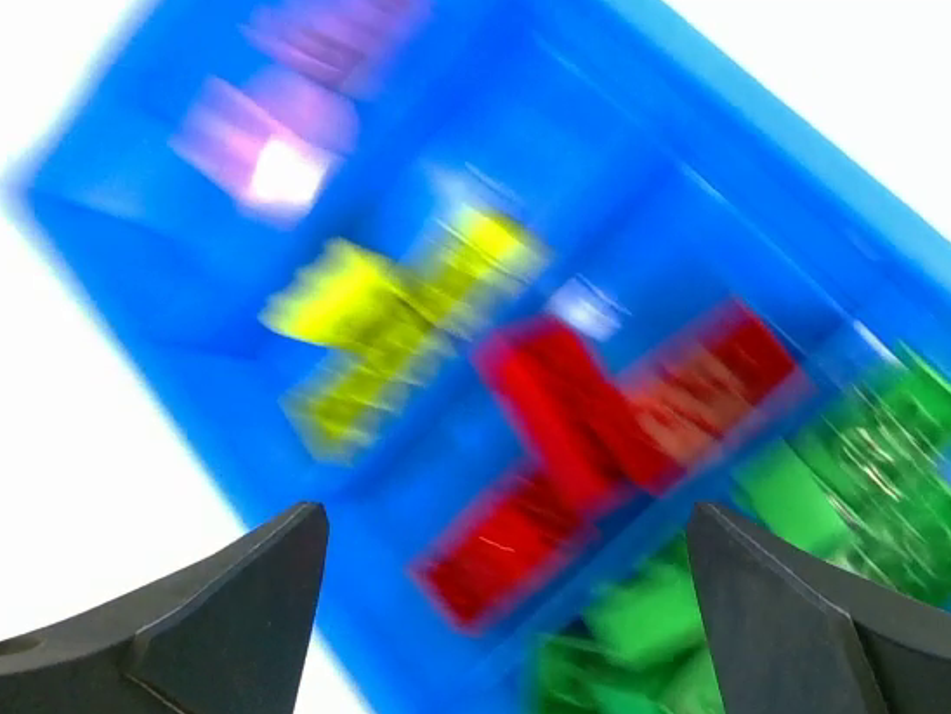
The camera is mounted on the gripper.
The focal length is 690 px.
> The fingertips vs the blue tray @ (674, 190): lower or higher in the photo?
Lower
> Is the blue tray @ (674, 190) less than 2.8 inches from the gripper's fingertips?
No
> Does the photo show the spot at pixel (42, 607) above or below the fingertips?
Below
